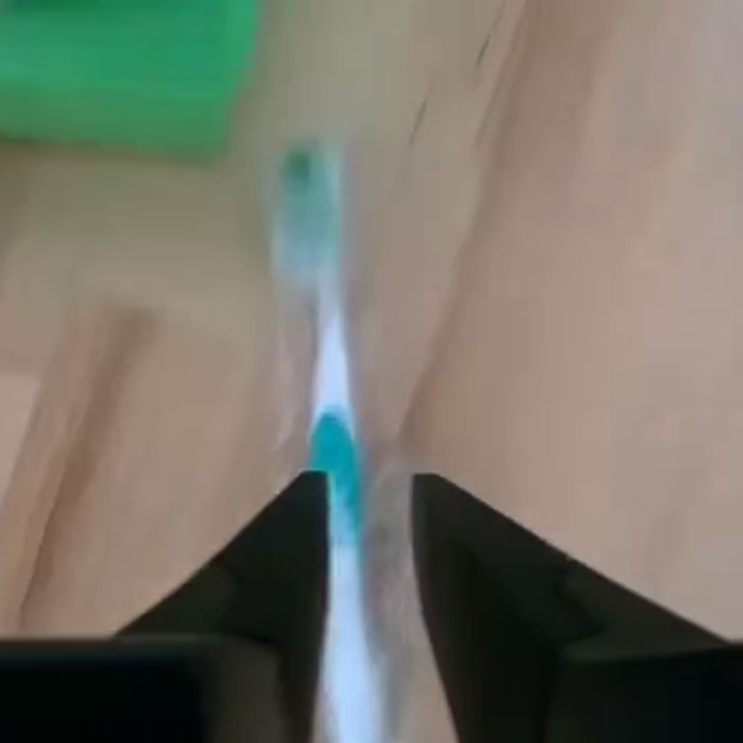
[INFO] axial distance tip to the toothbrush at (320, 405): 3 in.
